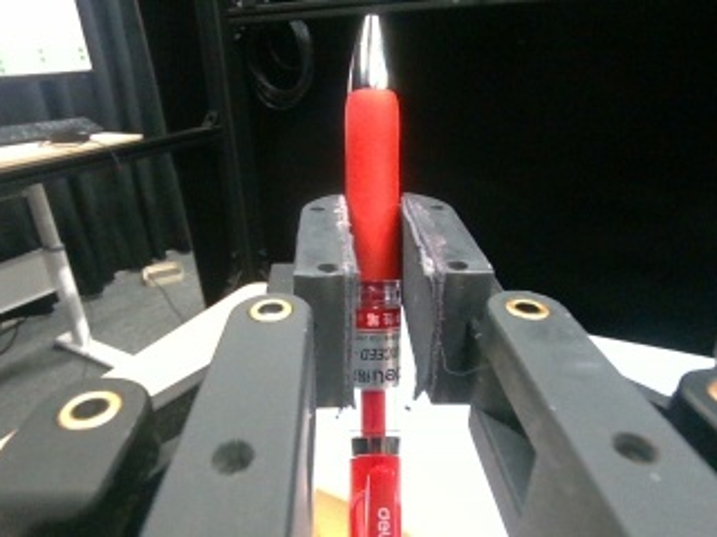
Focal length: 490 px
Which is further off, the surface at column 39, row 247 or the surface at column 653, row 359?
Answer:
The surface at column 39, row 247 is deeper.
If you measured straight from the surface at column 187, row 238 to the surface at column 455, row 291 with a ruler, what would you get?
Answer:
My estimate is 250.9 cm.
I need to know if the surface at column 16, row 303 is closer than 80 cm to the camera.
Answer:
no
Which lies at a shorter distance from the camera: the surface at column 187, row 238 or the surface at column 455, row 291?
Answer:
That's the surface at column 455, row 291.
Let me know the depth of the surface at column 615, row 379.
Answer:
Depth: 6.3 cm.
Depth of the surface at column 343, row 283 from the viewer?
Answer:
Depth: 8.3 cm.
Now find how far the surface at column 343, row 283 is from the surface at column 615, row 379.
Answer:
The distance is about 4.2 cm.
